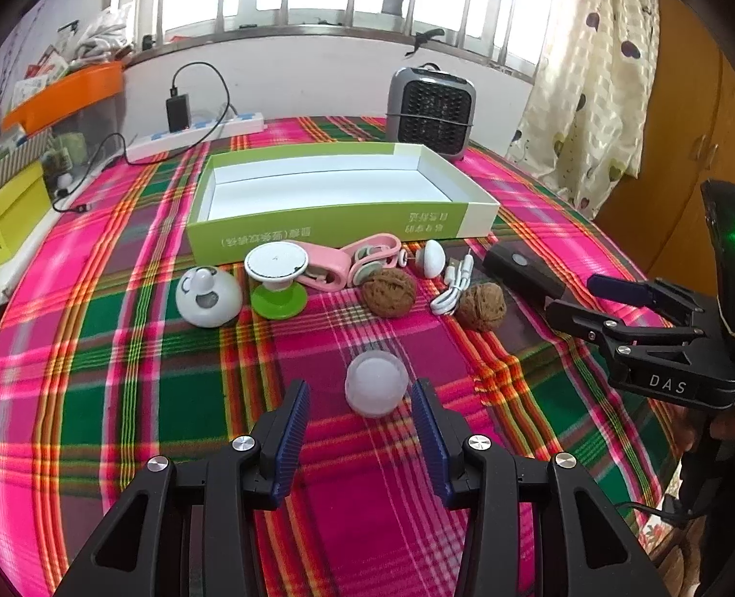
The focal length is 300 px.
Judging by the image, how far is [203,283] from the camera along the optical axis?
0.143 metres

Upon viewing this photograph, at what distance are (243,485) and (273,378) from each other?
0.076 meters

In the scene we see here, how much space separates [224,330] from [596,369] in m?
0.243

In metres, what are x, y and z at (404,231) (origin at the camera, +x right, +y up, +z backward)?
(0.027, 0.050, -0.215)

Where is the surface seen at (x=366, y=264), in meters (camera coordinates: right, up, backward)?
(-0.001, 0.020, -0.179)

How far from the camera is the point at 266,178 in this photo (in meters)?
0.282

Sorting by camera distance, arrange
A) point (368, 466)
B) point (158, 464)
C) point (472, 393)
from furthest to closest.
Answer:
point (472, 393), point (368, 466), point (158, 464)

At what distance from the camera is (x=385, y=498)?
10.2 centimetres

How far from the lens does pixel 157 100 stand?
415 mm

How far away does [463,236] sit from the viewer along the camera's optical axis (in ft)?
0.786

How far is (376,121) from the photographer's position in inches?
21.54

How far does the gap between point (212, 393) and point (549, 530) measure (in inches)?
5.68

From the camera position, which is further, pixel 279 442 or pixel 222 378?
pixel 222 378

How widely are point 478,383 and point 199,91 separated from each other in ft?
2.321

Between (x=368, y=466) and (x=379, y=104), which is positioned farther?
(x=379, y=104)

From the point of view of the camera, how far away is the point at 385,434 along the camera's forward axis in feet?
0.401

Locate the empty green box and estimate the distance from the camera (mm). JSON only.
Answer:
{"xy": [341, 224], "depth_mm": 193}

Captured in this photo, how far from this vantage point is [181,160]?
0.331 m
